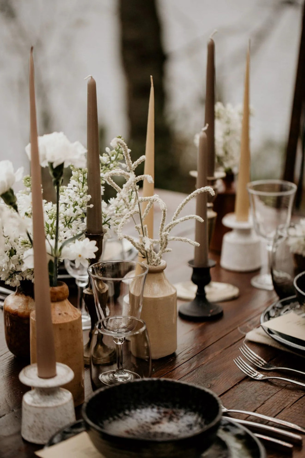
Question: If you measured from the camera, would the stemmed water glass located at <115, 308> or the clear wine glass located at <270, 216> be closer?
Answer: the stemmed water glass

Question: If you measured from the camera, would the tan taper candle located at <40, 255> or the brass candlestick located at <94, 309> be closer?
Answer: the tan taper candle

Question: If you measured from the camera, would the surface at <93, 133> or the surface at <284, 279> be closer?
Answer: the surface at <93, 133>

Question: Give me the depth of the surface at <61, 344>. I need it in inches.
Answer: 30.9 inches

